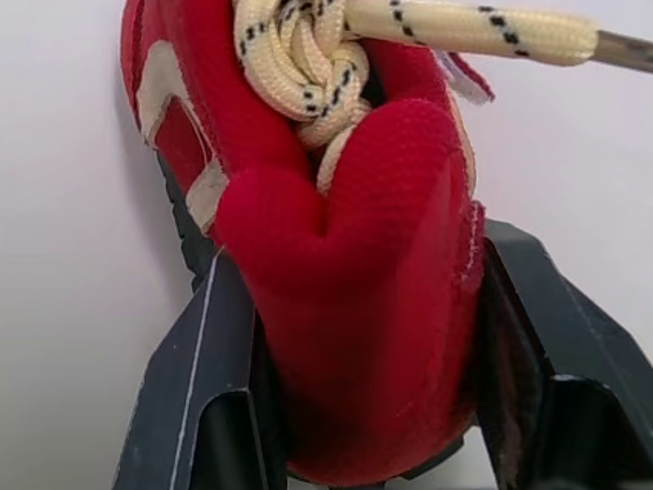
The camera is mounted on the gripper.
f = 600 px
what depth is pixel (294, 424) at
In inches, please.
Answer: 2.9
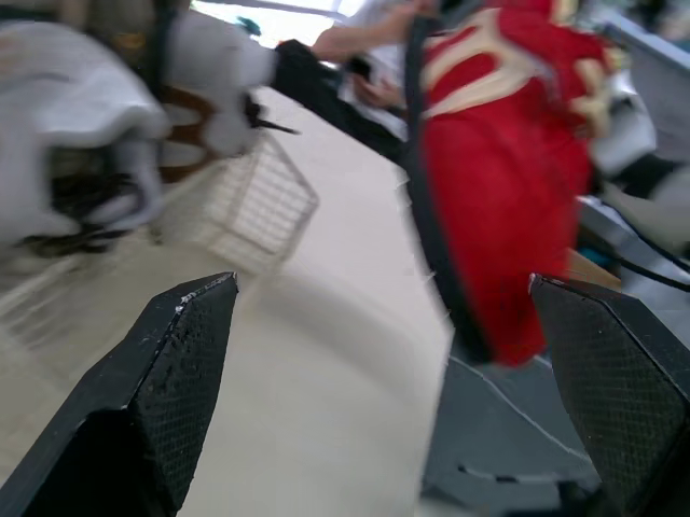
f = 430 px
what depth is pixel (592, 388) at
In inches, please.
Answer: 3.0
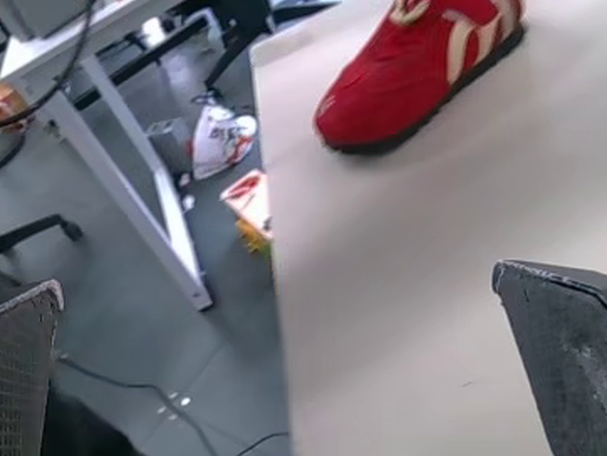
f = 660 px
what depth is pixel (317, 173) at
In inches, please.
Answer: 17.5
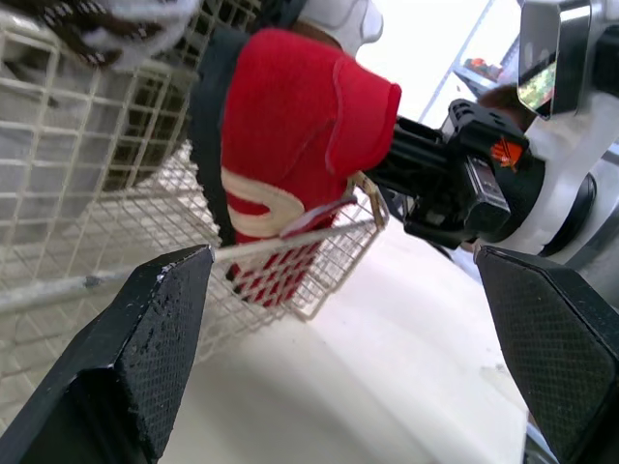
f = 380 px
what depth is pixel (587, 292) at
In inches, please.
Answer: 2.7
